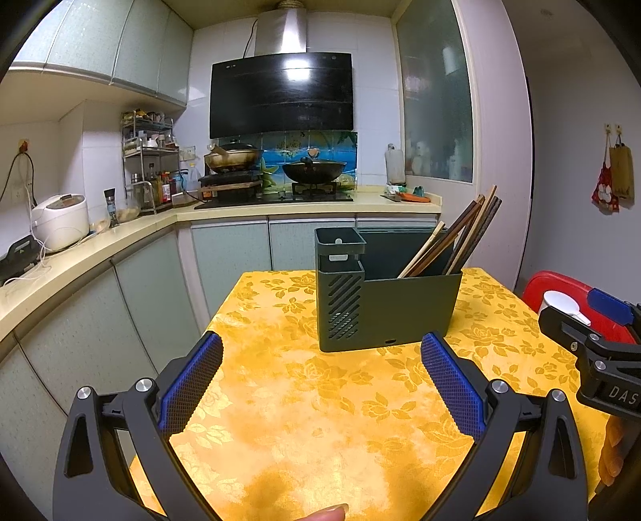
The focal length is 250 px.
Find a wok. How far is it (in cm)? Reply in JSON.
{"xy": [305, 170], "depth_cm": 107.0}
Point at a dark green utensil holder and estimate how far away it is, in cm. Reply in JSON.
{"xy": [368, 308], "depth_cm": 31.8}
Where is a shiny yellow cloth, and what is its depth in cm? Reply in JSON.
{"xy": [295, 429], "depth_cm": 22.3}
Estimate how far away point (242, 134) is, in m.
1.229
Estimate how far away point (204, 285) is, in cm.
110.5
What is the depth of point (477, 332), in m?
0.356
